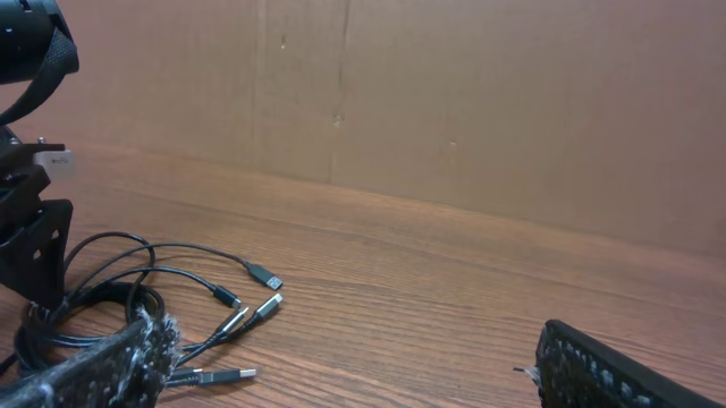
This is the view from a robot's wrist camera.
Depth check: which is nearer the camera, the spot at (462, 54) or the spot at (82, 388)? spot at (82, 388)
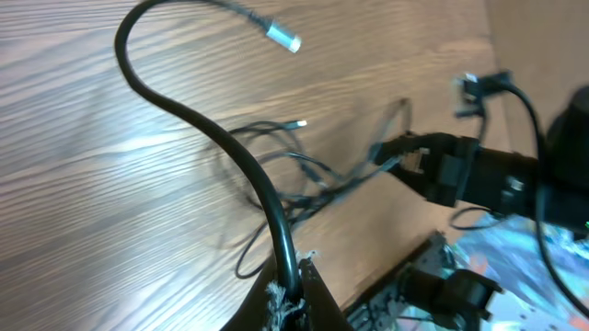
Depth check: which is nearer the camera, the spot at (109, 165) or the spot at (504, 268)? spot at (109, 165)
